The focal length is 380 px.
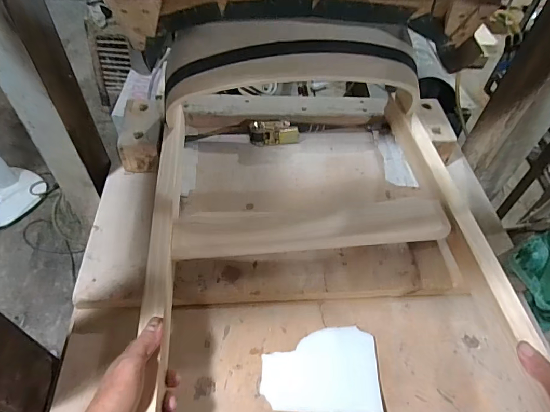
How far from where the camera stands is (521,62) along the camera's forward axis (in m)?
0.679

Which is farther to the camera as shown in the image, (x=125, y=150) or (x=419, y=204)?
(x=125, y=150)

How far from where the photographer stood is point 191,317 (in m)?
0.600

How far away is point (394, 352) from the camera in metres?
0.590

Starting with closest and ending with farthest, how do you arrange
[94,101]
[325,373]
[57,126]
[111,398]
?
1. [111,398]
2. [325,373]
3. [57,126]
4. [94,101]

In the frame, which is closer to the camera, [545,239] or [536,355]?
[536,355]

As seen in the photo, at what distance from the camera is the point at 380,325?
61.1 cm

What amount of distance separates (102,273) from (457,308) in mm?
590

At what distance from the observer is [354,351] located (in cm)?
57.6

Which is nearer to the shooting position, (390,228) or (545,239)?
(390,228)

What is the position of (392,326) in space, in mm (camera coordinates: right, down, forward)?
(192, 196, 615)

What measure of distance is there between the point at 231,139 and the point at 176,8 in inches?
13.45

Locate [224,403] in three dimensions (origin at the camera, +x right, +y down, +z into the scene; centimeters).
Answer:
(-7.2, 28.0, 53.3)

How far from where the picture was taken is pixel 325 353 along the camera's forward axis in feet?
1.888

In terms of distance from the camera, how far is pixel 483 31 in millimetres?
1582

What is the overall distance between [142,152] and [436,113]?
1.999 ft

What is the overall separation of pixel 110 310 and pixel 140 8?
17.43 inches

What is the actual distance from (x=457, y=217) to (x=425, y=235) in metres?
0.056

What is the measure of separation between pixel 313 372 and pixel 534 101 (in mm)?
582

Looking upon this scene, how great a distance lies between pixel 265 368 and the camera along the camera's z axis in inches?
22.01

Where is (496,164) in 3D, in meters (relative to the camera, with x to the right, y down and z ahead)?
(0.442, -0.083, 0.753)

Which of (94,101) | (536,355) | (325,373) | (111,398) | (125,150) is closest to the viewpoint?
(111,398)

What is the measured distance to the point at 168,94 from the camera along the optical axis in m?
0.692
